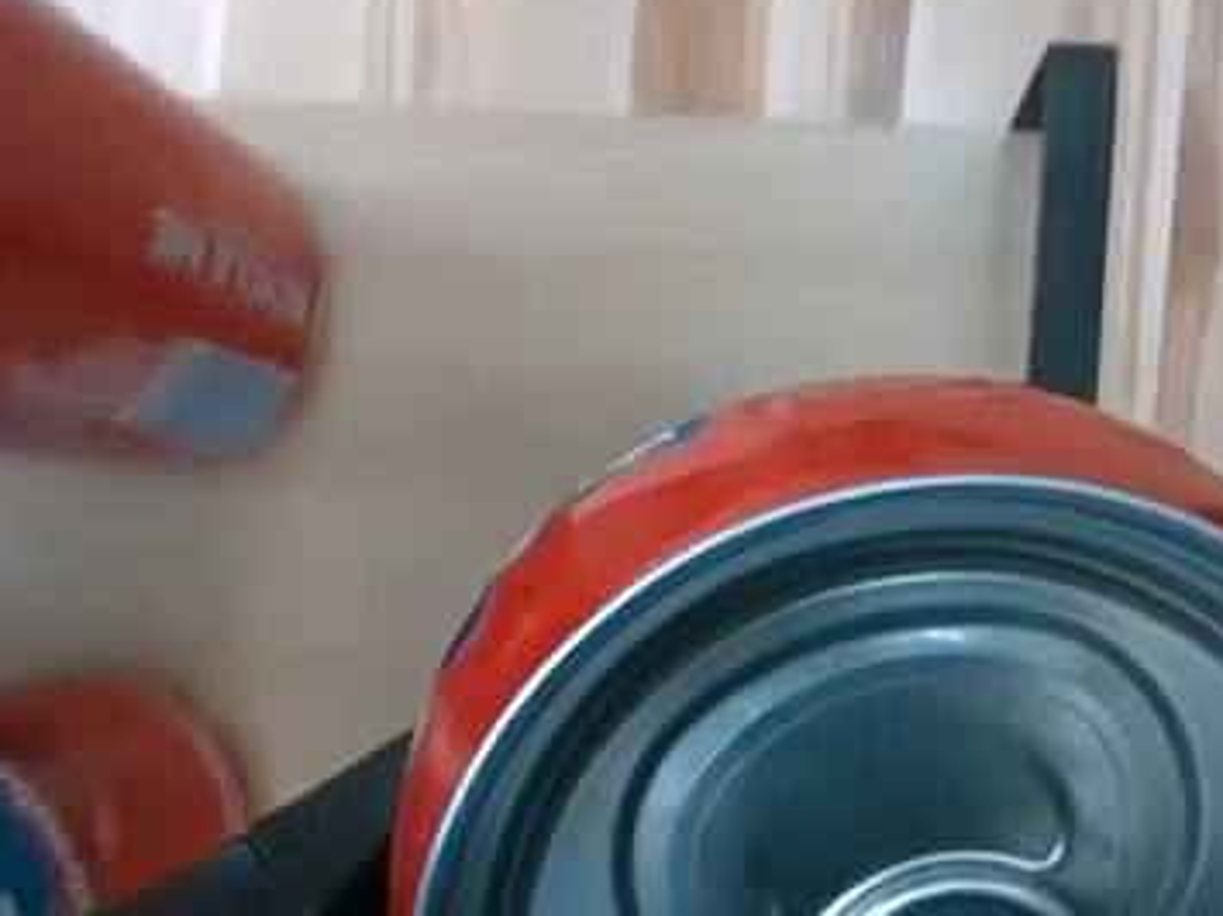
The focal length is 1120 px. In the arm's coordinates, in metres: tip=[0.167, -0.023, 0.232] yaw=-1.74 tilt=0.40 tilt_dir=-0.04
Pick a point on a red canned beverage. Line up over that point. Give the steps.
Red canned beverage: pixel (952, 783)
Where the gripper would land: (854, 748)
Error right in the image: about 0.005 m
Error up in the image: about 0.003 m
Image right, in the arm's axes = (cos(yaw), sin(yaw)) = (cos(-1.74), sin(-1.74)) = (-0.168, -0.986)
Image up, in the arm's axes = (-sin(yaw), cos(yaw)) = (0.986, -0.168)
Move = error right * image right + error up * image up = 0.005 * (-0.168, -0.986) + 0.003 * (0.986, -0.168) = (0.002, -0.005) m
New position = tip + move = (0.167, -0.023) + (0.002, -0.005) = (0.169, -0.028) m
Length of the move = sqrt(0.002^2 + (-0.005)^2) = 0.005 m
Lined up before moving (within 0.02 m)? 0.005 < 0.02, so yes
